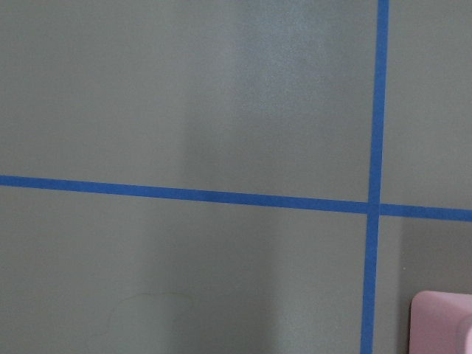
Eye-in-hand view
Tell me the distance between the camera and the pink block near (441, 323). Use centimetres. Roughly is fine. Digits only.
22
